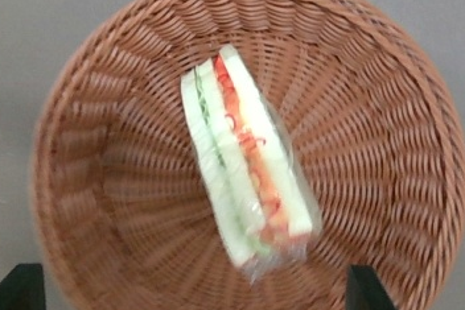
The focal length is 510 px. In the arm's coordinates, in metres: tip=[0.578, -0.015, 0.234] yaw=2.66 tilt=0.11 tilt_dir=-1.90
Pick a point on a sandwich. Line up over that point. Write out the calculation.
Sandwich: pixel (247, 155)
Going straight down, the gripper lands at: (219, 189)
Error right in the picture ≈ 0.017 m
Error up in the picture ≈ 0.019 m
Picture right, in the arm's axes = (cos(yaw), sin(yaw)) = (cos(2.66), sin(2.66)) = (-0.886, 0.463)
Picture up, in the arm's axes = (-sin(yaw), cos(yaw)) = (-0.463, -0.886)
Move = error right × picture right + error up × picture up = 0.017 × (-0.886, 0.463) + 0.019 × (-0.463, -0.886) = (-0.024, -0.009) m
New position = tip + move = (0.578, -0.015) + (-0.024, -0.009) = (0.554, -0.024) m
Length of the move = √((-0.024)² + (-0.009)²) = 0.026 m
Already lined up (within 0.02 m)? 0.026 ≥ 0.02, so no
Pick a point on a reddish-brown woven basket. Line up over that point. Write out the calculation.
Reddish-brown woven basket: pixel (107, 182)
Going straight down, the gripper lands at: (219, 189)
Error right in the picture ≈ -0.088 m
Error up in the picture ≈ -0.015 m
Picture right, in the arm's axes = (cos(yaw), sin(yaw)) = (cos(2.66), sin(2.66)) = (-0.886, 0.463)
Picture up, in the arm's axes = (-sin(yaw), cos(yaw)) = (-0.463, -0.886)
Move = error right × picture right + error up × picture up = -0.088 × (-0.886, 0.463) + (-0.015) × (-0.463, -0.886) = (0.085, -0.027) m
New position = tip + move = (0.578, -0.015) + (0.085, -0.027) = (0.663, -0.042) m
Length of the move = √(0.085² + (-0.027)²) = 0.089 m
Already lined up (within 0.02 m)? 0.089 ≥ 0.02, so no
